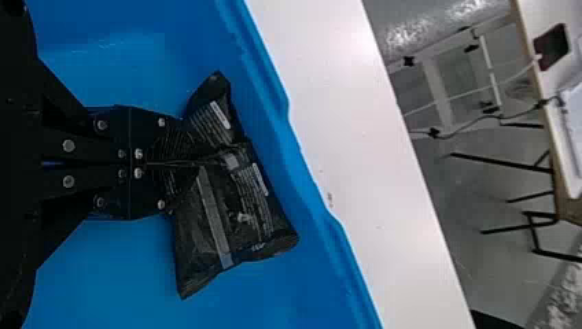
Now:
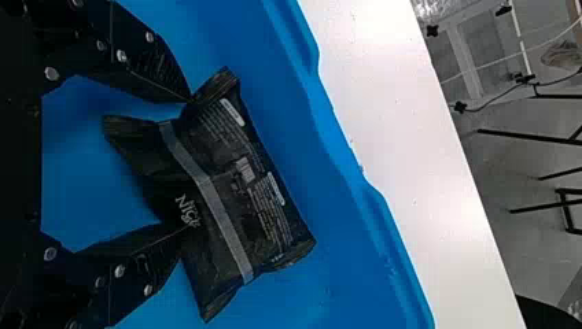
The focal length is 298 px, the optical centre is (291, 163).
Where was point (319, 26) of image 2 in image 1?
[295, 69]
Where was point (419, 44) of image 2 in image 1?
[385, 88]
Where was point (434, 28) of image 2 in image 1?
[410, 58]
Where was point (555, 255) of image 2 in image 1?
[522, 276]
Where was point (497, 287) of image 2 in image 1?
[453, 306]
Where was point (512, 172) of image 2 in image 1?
[483, 194]
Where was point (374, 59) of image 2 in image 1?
[343, 98]
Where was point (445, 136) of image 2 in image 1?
[407, 167]
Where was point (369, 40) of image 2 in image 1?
[340, 81]
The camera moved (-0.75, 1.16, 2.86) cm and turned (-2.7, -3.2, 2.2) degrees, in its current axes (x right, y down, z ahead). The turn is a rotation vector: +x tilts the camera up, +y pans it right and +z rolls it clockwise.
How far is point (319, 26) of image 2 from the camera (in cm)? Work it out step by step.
Same point in image 1: (295, 69)
Lens distortion: small
Corrected for the turn = (295, 69) rotated by (2.7, 3.2, -2.2) degrees = (308, 53)
Disparity in y = 53 - 26 = 27 px
Pixels from centre = 53 - 163 = -110 px
Depth = (focal length * move down - pixels from centre * move ahead) / disparity = (298 * 1.16 - (-110) * 2.86) / 27 = (345.68 - (-314.6)) / 27 = 660.28 / 27 = 24.5 cm
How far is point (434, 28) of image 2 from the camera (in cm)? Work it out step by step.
Same point in image 1: (410, 58)
Lens distortion: small
Corrected for the turn = (410, 58) rotated by (2.7, 3.2, -2.2) degrees = (428, 34)
Disparity in x = 428 - 434 = -6 px, too small to triangulate
Estimated depth ~ 93.6 cm
